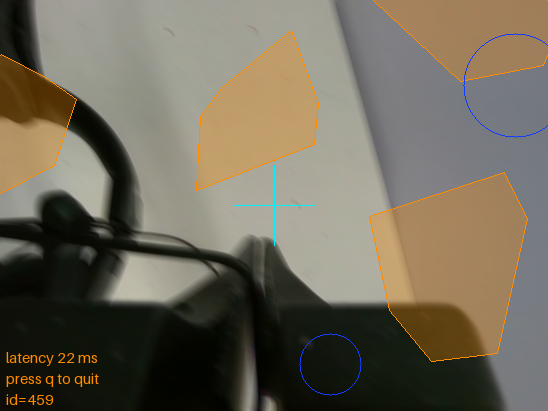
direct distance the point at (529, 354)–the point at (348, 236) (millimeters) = 332
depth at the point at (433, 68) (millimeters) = 532
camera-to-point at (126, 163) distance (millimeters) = 182
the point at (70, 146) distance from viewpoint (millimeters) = 368
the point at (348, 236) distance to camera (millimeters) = 581
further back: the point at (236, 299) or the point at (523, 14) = point at (523, 14)
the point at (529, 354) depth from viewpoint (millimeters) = 520
